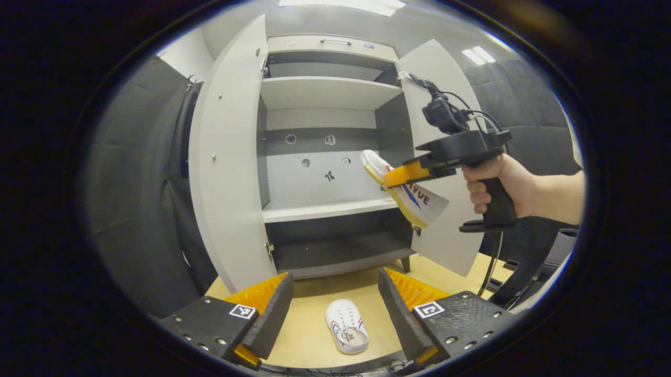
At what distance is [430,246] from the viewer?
0.419m

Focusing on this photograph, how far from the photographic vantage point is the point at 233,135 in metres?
0.225

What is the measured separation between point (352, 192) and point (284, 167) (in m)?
0.298

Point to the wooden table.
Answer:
(309,324)

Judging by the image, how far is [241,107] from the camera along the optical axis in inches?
9.65

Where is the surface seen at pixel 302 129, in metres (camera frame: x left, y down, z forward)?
(0.129, -0.276, 0.616)

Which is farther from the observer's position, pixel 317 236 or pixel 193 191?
pixel 317 236

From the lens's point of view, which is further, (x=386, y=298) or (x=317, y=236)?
(x=317, y=236)

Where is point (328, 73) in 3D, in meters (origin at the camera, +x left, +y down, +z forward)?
(0.028, -0.592, 0.574)

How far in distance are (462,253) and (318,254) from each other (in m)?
0.436

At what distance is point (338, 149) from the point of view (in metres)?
0.660

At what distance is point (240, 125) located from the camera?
0.257m

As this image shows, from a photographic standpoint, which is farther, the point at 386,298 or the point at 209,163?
the point at 209,163

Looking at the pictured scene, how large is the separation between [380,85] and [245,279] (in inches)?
26.89

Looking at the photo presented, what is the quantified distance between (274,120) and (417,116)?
0.528 m

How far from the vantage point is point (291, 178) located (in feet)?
2.092

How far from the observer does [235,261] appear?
0.618ft

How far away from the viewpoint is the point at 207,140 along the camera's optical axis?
144 millimetres
